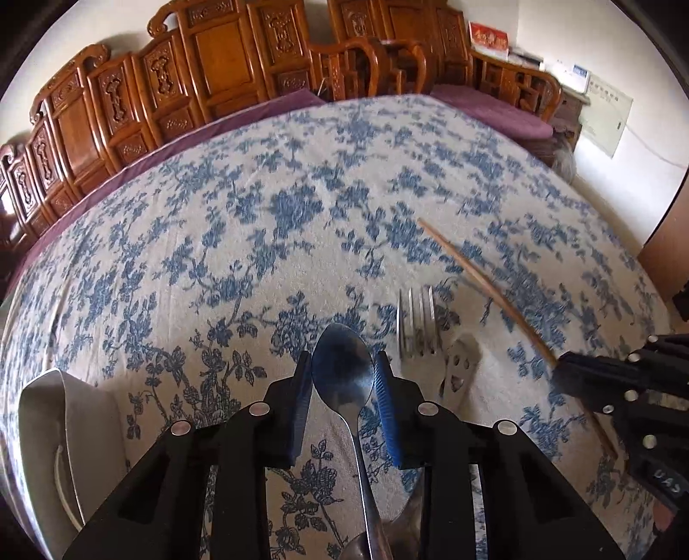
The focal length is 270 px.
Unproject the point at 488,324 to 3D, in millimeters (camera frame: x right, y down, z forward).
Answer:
(93, 20, 152)

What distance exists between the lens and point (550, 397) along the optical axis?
0.393ft

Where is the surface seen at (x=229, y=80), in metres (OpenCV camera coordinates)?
(-0.431, -0.798, 0.685)

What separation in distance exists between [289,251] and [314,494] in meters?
0.163

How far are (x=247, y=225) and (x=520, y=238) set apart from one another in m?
0.240

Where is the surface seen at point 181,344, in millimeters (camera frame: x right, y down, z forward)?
(-114, 36, 158)

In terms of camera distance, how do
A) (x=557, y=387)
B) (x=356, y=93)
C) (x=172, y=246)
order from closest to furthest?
(x=557, y=387), (x=172, y=246), (x=356, y=93)

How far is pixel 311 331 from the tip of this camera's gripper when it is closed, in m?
0.037

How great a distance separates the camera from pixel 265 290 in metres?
0.178

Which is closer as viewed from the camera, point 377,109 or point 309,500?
point 309,500

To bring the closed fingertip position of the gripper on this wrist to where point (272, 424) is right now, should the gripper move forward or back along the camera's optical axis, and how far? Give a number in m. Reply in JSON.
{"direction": "back", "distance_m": 0.056}

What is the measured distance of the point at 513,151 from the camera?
0.286 metres

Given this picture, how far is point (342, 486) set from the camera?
4.30 inches

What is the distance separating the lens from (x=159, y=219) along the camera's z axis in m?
0.244

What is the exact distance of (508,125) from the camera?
577 mm

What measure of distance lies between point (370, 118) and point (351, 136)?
8.1 centimetres

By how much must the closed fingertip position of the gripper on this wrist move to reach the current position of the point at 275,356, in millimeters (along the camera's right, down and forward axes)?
(-40, 3, 21)

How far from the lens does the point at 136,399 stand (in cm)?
13.5

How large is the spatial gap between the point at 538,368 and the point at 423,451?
122 millimetres

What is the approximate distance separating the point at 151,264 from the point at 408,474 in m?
0.266

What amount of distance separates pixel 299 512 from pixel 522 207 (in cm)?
30.8

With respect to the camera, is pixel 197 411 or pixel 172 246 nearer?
pixel 197 411

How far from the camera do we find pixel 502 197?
8.76 inches

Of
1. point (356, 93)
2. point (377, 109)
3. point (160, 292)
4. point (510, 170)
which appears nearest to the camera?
point (160, 292)

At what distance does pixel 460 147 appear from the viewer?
0.927 feet

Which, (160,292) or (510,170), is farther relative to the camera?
(510,170)

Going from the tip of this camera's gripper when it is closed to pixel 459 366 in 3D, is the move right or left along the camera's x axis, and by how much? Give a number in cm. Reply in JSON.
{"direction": "right", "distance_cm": 6.7}
